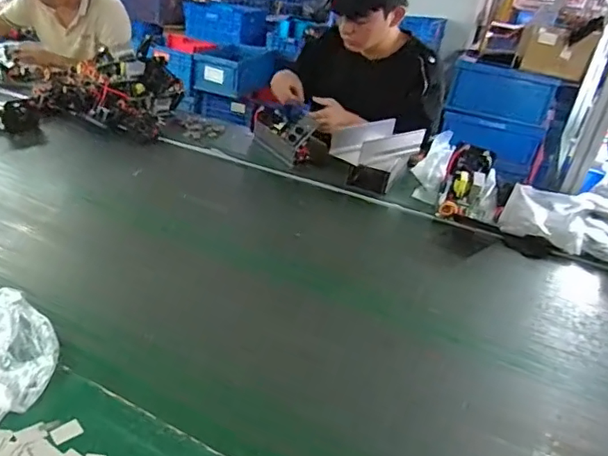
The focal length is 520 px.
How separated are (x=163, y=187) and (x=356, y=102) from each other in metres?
0.655

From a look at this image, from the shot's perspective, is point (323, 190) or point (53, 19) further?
point (53, 19)

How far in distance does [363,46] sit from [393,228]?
511 millimetres

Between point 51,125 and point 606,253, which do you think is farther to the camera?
point 51,125

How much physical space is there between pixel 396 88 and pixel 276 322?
2.522 feet

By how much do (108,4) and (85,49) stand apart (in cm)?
21.3

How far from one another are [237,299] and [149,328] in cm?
26.3

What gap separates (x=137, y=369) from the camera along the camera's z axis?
1.416m

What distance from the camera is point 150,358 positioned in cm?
143.0

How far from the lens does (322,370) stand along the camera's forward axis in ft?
4.727

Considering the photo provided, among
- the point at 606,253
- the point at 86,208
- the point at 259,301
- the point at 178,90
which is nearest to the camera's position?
the point at 606,253

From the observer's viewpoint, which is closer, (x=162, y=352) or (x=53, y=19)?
(x=162, y=352)

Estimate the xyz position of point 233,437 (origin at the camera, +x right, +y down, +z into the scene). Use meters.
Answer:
(-0.195, 0.579, 1.421)

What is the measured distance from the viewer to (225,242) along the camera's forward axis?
146.5 cm

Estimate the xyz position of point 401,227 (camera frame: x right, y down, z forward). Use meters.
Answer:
(0.243, -0.001, 1.358)

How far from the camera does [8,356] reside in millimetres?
591

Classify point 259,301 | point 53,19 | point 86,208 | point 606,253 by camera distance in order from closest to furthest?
point 606,253 < point 86,208 < point 259,301 < point 53,19

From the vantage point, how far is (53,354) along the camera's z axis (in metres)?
0.633

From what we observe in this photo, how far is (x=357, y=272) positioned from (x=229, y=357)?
17.12 inches

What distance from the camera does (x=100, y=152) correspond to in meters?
1.383

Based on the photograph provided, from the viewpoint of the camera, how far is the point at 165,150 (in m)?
1.426

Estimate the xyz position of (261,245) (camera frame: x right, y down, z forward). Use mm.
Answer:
(-123, 49, 1472)

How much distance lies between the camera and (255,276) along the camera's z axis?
147.2 cm
